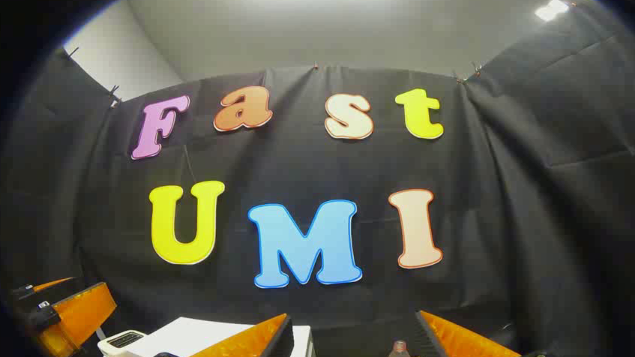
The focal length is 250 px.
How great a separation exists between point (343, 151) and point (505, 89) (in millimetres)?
754

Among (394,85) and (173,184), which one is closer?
(173,184)

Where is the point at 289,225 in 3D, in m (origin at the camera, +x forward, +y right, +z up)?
(0.734, -0.089, -0.164)

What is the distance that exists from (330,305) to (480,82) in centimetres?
121.9

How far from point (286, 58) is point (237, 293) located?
2.03m

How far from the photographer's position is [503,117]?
2.346ft

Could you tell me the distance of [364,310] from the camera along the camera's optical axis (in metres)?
0.64

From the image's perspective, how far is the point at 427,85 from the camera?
3.112ft

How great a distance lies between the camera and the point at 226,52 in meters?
1.80

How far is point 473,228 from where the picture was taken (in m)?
0.71

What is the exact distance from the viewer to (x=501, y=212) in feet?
2.24

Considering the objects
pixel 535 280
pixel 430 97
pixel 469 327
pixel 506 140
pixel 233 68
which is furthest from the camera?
pixel 233 68

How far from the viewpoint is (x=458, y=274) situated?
26.21 inches

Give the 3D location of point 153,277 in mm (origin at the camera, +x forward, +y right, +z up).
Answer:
(630, -602, -351)

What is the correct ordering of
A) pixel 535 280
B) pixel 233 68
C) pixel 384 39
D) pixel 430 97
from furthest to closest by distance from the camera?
1. pixel 233 68
2. pixel 384 39
3. pixel 430 97
4. pixel 535 280

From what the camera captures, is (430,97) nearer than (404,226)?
No

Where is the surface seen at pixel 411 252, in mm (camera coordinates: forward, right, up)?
(705, 305, -270)

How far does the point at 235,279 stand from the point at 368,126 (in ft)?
2.48

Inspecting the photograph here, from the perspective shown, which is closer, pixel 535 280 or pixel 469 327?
pixel 535 280

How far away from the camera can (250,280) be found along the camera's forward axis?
2.195 ft

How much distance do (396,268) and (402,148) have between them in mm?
479

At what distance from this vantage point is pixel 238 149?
795 mm

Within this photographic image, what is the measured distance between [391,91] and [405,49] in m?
1.13
